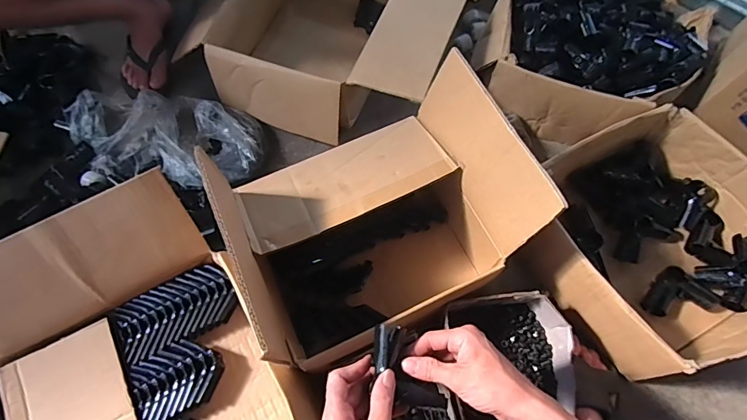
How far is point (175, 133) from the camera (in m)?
0.769
